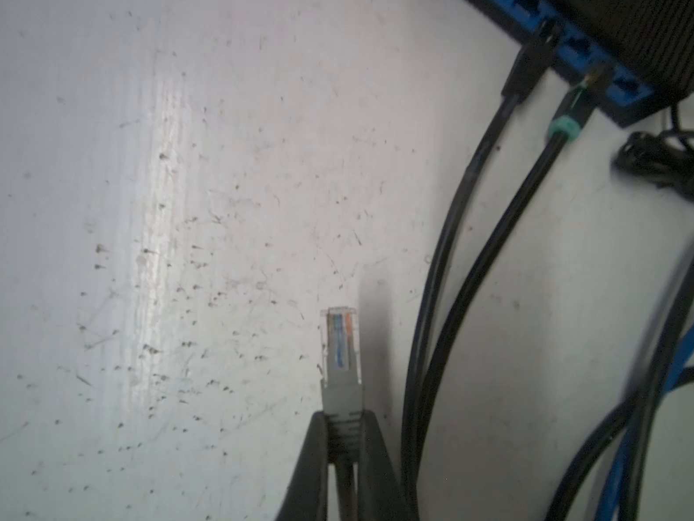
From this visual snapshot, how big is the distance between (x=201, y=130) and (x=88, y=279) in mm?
72

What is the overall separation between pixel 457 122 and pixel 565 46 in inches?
2.27

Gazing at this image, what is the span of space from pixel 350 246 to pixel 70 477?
0.139 meters

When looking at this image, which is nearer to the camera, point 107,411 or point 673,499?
point 107,411

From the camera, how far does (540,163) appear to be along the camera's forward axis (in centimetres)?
14.0

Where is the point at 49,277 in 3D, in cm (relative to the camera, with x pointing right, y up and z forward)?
(-11.6, -0.6, 11.4)

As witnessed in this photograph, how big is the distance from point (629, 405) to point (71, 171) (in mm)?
270

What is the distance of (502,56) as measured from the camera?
146 millimetres

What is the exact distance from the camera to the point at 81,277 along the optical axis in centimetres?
11.6

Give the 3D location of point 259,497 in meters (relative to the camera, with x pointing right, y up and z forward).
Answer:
(-0.036, -0.093, 0.124)

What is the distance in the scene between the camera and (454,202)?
14.0cm

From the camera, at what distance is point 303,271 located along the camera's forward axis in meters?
0.129

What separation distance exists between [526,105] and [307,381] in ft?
0.530

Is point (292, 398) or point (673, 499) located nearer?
point (292, 398)

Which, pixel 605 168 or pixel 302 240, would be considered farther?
pixel 605 168

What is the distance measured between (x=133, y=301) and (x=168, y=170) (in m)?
0.052

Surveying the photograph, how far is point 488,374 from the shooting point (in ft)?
0.464

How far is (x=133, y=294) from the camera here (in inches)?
4.67

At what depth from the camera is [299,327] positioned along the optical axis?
0.128 metres

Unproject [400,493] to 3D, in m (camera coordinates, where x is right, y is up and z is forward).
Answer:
(0.011, -0.047, 0.065)

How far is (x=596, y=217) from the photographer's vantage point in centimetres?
15.2
